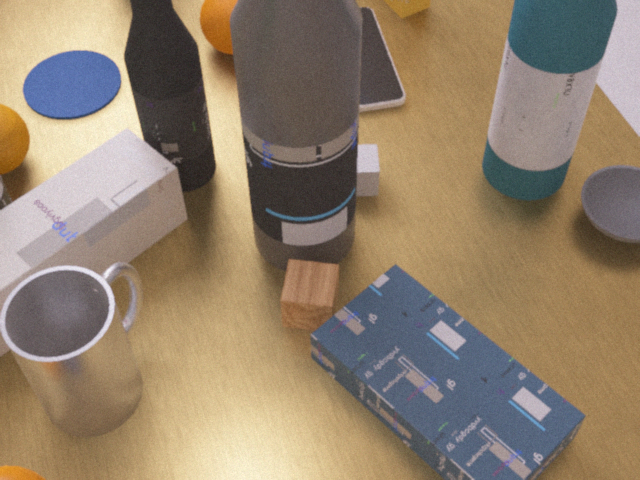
the cube at (309, 294) width across: 1.7 inches
